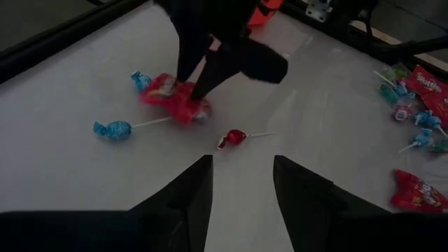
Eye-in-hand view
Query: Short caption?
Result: Robot gripper sorting candy on a table
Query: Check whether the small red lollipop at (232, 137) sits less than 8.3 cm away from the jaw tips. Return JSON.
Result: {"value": false}
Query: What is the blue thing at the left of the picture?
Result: It is a lollipop in a blue wrapper.
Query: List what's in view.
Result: Lollipops, red candy packets, robot grippers, pale table
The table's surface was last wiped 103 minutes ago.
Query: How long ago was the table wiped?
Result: The table was last wiped 103 minutes ago.
